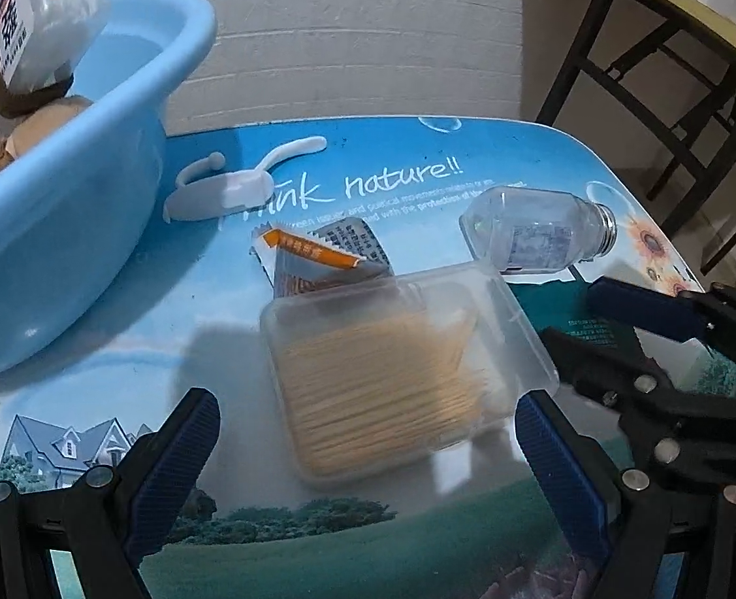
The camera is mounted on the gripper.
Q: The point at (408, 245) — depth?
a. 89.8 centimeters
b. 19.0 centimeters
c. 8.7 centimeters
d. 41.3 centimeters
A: b. 19.0 centimeters
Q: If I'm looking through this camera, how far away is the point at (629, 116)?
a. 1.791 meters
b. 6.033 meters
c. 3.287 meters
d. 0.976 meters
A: d. 0.976 meters
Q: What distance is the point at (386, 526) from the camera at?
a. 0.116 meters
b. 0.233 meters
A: a. 0.116 meters
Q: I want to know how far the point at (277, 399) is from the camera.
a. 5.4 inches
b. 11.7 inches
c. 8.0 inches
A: a. 5.4 inches
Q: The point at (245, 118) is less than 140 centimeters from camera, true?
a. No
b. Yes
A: b. Yes
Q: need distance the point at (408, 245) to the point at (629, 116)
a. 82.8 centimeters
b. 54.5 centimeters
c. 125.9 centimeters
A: c. 125.9 centimeters
